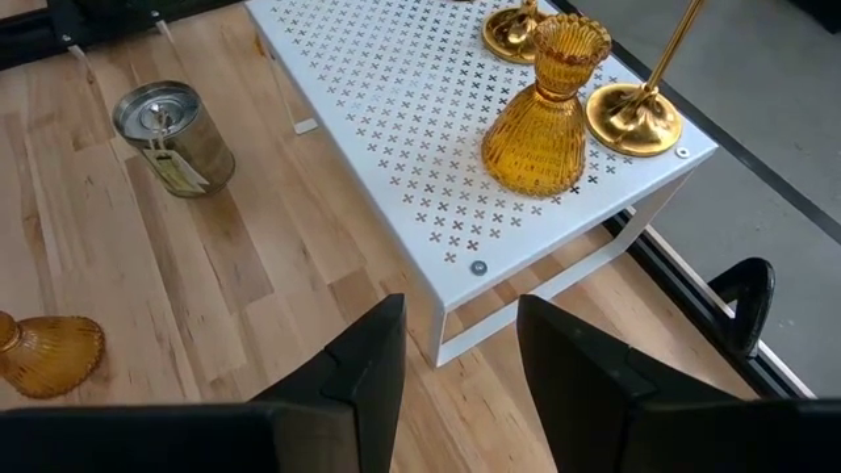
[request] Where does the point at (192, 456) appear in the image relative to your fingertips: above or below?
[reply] Below.
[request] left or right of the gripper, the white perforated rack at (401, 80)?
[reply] Left.
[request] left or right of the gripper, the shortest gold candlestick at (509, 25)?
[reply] Right.
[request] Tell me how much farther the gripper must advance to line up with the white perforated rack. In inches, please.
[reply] 9.8in.
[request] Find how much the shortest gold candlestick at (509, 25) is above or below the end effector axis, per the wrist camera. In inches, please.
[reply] Up: 3.7in.
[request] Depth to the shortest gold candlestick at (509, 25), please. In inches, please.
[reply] 13.3in.
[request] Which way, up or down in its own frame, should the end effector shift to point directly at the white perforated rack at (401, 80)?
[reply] Up.
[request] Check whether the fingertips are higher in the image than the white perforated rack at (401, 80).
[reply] No.
